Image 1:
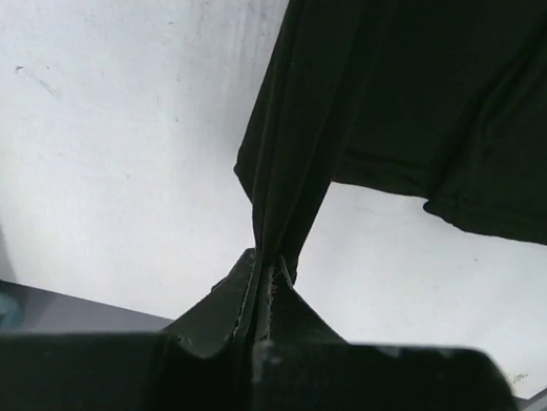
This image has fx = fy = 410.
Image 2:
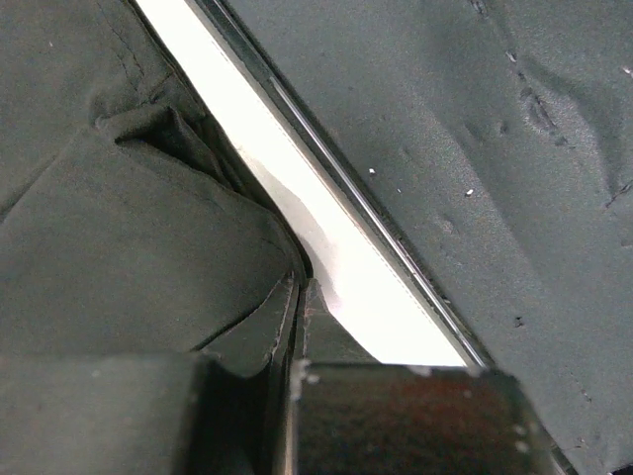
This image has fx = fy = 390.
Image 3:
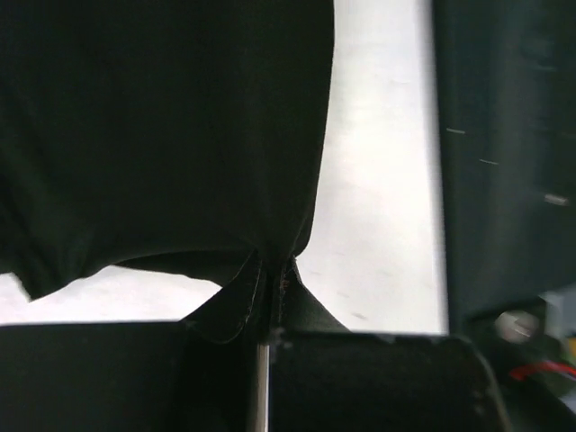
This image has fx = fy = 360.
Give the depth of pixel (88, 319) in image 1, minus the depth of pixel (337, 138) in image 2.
0.222 m
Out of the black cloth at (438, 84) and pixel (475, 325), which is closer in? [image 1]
the black cloth at (438, 84)
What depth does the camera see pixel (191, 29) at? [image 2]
0.134 m
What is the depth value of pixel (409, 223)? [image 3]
0.244 m
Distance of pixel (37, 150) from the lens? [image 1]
0.236 m
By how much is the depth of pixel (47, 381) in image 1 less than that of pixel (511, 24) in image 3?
0.169 m
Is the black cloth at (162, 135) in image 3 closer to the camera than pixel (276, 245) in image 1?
nope
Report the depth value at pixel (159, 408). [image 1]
0.037 m
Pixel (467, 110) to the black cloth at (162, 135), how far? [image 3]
0.183 m
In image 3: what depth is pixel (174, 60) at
0.183 m
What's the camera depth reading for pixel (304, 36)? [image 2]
0.126 m
